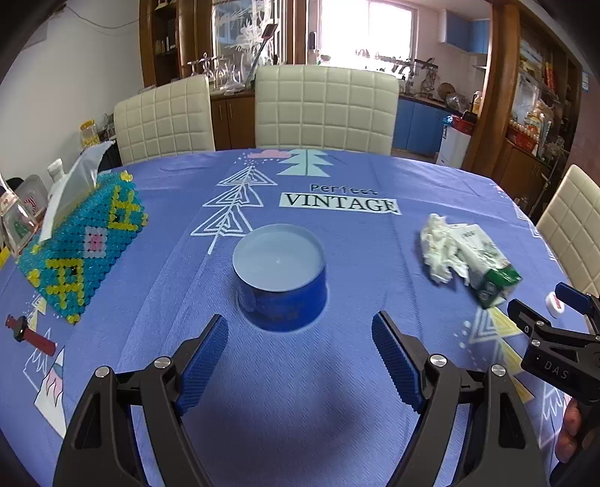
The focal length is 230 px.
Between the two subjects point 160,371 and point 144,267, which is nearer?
point 160,371

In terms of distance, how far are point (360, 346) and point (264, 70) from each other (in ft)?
2.20

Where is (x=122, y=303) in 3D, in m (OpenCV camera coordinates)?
(-0.193, 0.053, 0.192)

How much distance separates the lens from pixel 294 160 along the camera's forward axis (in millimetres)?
420

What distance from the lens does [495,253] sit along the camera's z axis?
0.20 m

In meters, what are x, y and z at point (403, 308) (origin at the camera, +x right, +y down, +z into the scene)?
(0.097, 0.051, 0.197)

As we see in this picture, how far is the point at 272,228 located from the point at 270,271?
0.159 feet

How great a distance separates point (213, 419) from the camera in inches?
5.07

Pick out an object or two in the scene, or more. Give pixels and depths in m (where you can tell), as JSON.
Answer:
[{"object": "blue round container", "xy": [279, 281], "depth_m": 0.156}, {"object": "crumpled white tissue", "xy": [439, 244], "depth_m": 0.222}, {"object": "red wristwatch", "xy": [30, 333]}, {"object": "blue tablecloth", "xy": [338, 375], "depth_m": 0.157}, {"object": "beaded tissue box", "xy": [83, 247]}, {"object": "crushed green-and-white carton", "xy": [488, 266], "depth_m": 0.186}]

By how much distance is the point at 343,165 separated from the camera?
0.41m

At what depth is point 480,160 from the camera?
1.36 meters

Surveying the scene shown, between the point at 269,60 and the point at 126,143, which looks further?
the point at 269,60

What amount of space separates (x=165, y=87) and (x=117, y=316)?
725 millimetres

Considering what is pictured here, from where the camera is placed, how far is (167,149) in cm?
62.8

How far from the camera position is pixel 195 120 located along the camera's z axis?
574 millimetres

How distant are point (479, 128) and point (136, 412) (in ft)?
7.43

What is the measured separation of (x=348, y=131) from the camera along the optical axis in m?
0.57

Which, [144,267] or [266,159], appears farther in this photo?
[266,159]
